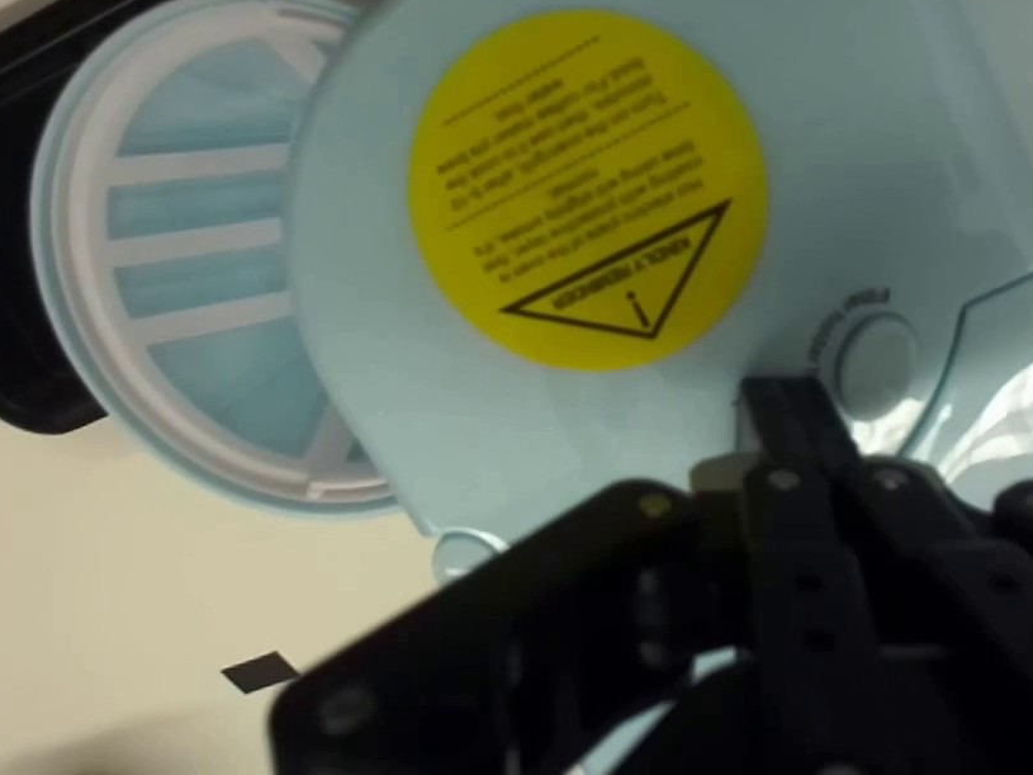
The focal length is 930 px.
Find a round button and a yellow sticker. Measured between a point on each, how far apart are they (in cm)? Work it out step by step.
Round button: pixel (875, 364), depth ≈ 16.9 cm
Yellow sticker: pixel (590, 190), depth ≈ 16.6 cm
Offset across the image ≈ 6.0 cm
Depth offset = 16.9 - 16.6 = 0.3 cm
Straight-line distance = √(offset across the image² + depth offset²) = √(6.0² + 0.3²) = 6.0 cm
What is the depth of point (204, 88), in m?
0.21
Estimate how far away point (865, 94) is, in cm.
15.5
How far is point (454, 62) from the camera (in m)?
0.16
